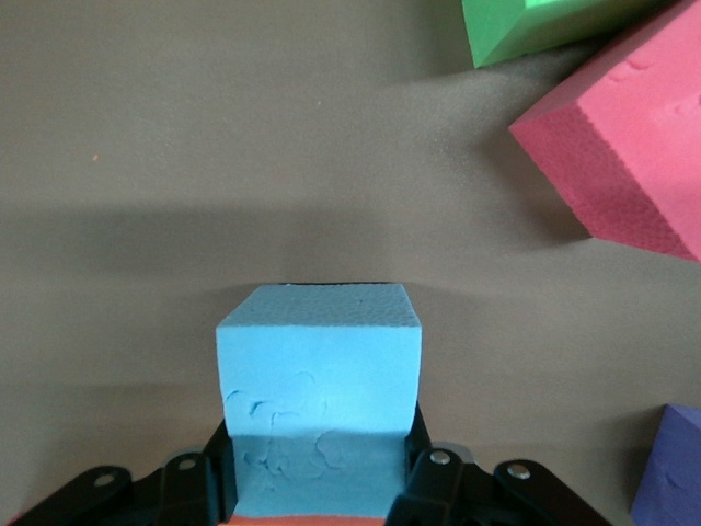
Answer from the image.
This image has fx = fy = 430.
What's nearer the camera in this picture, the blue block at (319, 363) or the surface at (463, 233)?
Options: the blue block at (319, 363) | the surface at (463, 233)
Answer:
the blue block at (319, 363)
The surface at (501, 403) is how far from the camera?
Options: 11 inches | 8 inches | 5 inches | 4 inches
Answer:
8 inches
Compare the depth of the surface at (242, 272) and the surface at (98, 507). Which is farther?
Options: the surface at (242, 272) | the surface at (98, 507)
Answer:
the surface at (242, 272)
